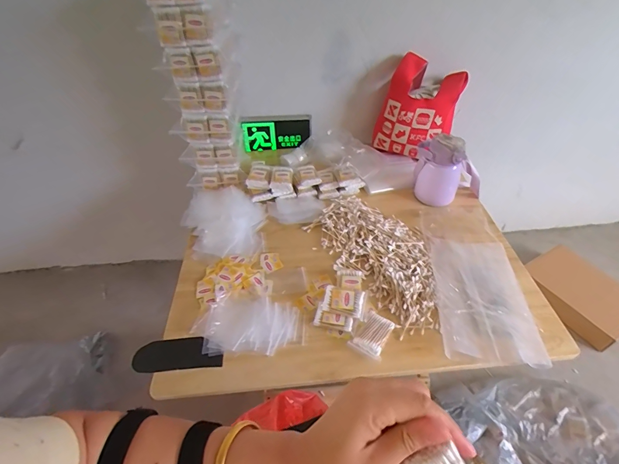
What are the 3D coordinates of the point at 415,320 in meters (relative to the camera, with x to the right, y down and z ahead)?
(0.201, 0.167, 0.640)

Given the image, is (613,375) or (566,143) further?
(566,143)

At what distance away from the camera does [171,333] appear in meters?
0.674

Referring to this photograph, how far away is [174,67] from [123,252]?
960 mm

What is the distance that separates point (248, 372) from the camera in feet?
1.968

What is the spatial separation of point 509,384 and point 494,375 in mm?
68

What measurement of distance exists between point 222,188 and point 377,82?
0.549 meters

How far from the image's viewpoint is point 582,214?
144.8 cm

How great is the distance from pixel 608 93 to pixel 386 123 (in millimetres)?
814

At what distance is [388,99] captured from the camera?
941mm

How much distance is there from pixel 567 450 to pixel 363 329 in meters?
0.650

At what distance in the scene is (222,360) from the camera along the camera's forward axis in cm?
61.3

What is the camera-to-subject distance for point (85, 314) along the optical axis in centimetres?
125.1

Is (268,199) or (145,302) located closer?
(268,199)

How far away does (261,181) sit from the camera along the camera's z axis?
2.891ft

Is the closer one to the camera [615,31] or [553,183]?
[615,31]

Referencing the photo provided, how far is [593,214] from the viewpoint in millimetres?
1458

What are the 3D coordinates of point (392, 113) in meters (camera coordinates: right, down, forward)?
(0.231, -0.328, 0.939)

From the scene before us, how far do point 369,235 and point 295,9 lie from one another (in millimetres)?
602

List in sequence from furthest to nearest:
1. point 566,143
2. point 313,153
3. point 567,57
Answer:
point 566,143
point 567,57
point 313,153

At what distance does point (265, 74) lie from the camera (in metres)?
0.925

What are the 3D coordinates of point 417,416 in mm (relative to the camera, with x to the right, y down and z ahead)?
(77, 131, 239)

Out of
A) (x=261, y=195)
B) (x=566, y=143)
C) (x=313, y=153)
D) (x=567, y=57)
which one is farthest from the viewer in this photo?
(x=566, y=143)
